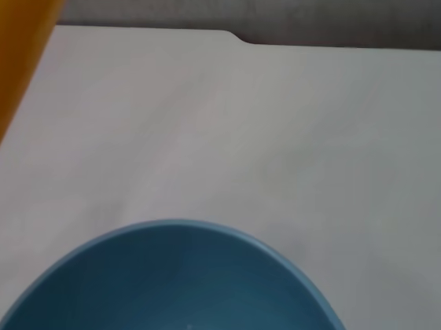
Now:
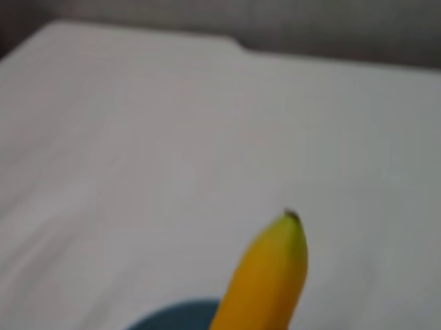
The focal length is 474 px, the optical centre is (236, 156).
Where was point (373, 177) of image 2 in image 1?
[412, 174]
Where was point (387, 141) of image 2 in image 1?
[421, 127]
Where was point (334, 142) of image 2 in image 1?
[358, 133]
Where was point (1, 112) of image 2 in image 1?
out of view
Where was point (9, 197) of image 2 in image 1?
out of view
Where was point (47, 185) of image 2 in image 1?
[26, 206]
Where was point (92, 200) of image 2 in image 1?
[80, 223]
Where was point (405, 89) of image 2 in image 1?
[433, 62]
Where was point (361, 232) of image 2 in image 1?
[408, 244]
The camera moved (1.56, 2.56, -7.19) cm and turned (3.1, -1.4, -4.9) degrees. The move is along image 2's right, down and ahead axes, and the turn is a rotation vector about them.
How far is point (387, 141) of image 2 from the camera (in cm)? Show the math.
In image 1: (421, 127)
Lens distortion: small
With the camera's turn undone = (421, 127) rotated by (-3.1, 1.4, 4.9) degrees = (435, 169)
Parallax in x = 435 − 387 = 48 px
Pixels from centre = 435 − 236 = 199 px
Depth = (focal length × move right − pixels from centre × move ahead) / parallax = (474 × 1.56 − 199 × (-7.19)) / 48 = (739.44 − (-1430.81)) / 48 = 2170.25 / 48 = 45.2 cm
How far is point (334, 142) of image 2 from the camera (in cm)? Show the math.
In image 1: (358, 133)
Lens distortion: small
With the camera's turn undone = (358, 133) rotated by (-3.1, 1.4, 4.9) degrees = (371, 170)
Parallax in x = 371 − 334 = 37 px
Pixels from centre = 371 − 236 = 135 px
Depth = (focal length × move right − pixels from centre × move ahead) / parallax = (474 × 1.56 − 135 × (-7.19)) / 37 = (739.44 − (-970.65)) / 37 = 1710.09 / 37 = 46.2 cm
